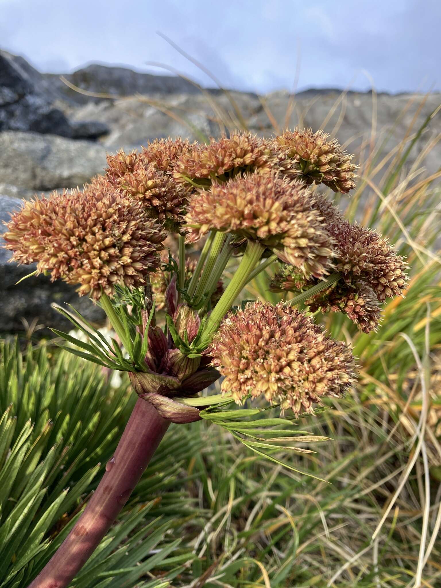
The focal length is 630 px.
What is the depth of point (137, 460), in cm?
23.1
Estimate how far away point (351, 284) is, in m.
0.23
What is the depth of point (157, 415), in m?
0.23
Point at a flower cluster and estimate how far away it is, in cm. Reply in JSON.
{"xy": [265, 218], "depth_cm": 19.4}
